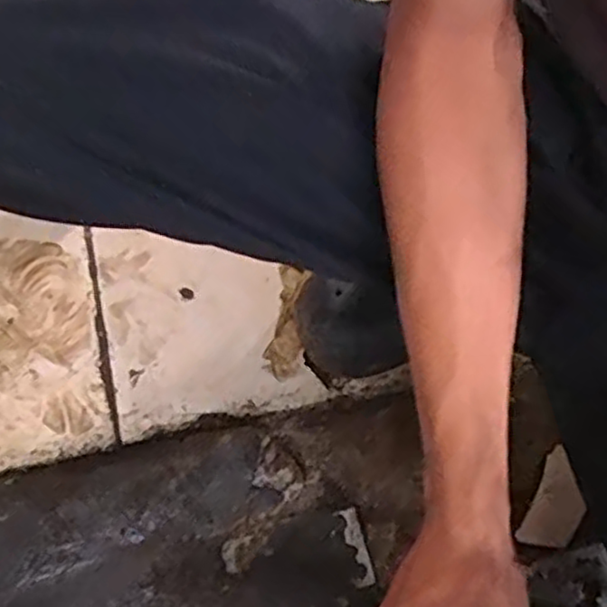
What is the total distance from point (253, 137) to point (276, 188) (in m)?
0.037

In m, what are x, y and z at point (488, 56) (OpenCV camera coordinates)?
(0.089, -0.119, 0.353)

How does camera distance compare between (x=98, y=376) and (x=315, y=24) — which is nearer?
(x=315, y=24)

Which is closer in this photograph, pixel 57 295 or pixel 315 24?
pixel 315 24

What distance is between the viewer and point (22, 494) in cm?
56.6

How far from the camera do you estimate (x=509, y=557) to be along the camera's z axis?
0.355 meters

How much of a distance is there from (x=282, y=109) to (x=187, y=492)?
320mm

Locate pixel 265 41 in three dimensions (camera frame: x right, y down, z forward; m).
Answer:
(-0.022, -0.149, 0.411)

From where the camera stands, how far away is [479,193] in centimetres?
36.5

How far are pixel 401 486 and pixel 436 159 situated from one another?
0.353 meters

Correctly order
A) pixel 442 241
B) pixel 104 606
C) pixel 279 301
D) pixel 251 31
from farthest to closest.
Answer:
1. pixel 279 301
2. pixel 104 606
3. pixel 251 31
4. pixel 442 241

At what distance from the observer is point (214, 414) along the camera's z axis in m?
0.632

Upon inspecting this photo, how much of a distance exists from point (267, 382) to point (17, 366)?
23.1 centimetres

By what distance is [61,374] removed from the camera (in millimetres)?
636

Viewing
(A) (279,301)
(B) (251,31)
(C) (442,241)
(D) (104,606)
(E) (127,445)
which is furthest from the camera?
(A) (279,301)

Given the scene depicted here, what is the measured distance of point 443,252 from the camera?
36.5 cm

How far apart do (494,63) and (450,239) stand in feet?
0.285

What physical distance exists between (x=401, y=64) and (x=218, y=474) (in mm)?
365

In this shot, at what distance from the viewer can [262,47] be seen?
411 millimetres

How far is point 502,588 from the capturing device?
347mm

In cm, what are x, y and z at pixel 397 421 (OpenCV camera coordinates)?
(8.5, 10.7, 64.3)

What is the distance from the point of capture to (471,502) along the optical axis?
359mm

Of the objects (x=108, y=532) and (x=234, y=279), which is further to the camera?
(x=234, y=279)
